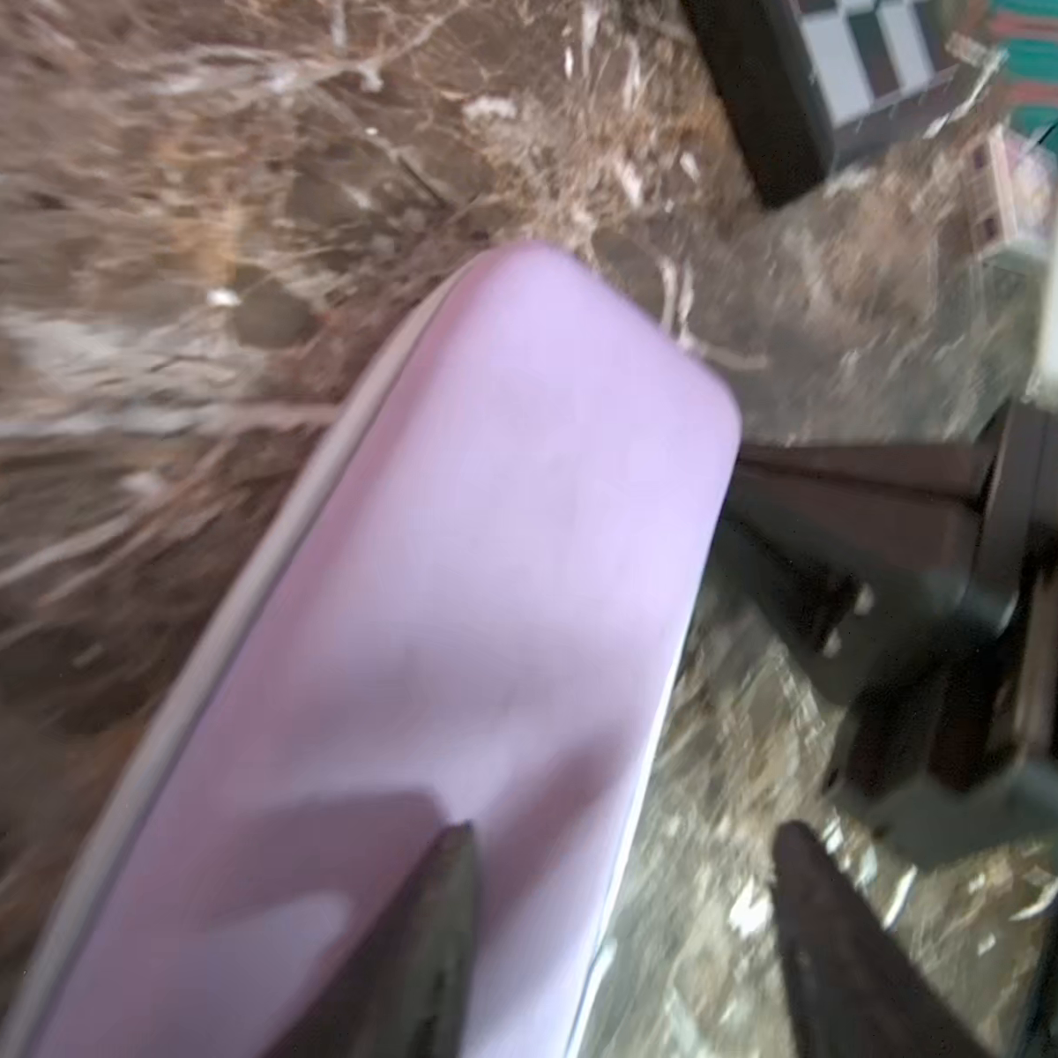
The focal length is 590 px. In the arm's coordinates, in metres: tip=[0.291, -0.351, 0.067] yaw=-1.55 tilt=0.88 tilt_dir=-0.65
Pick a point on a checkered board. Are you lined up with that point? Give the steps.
Checkered board: pixel (868, 46)
Spot straight below the gripper: (561, 824)
Error right in the picture ~ 0.140 m
Error up in the picture ~ 0.248 m
Picture right, in the arm's axes = (cos(yaw), sin(yaw)) = (cos(-1.55), sin(-1.55)) = (0.021, -1.000)
Picture up, in the arm's axes = (-sin(yaw), cos(yaw)) = (1.000, 0.021)
Move = error right * picture right + error up * picture up = 0.140 * (0.021, -1.000) + 0.248 * (1.000, 0.021) = (0.251, -0.135) m
New position = tip + move = (0.291, -0.351) + (0.251, -0.135) = (0.542, -0.486) m
Distance to move = sqrt(0.251**2 + (-0.135)**2) = 0.285 m
Lined up (within 0.02 m)? 0.285 >= 0.02, so no
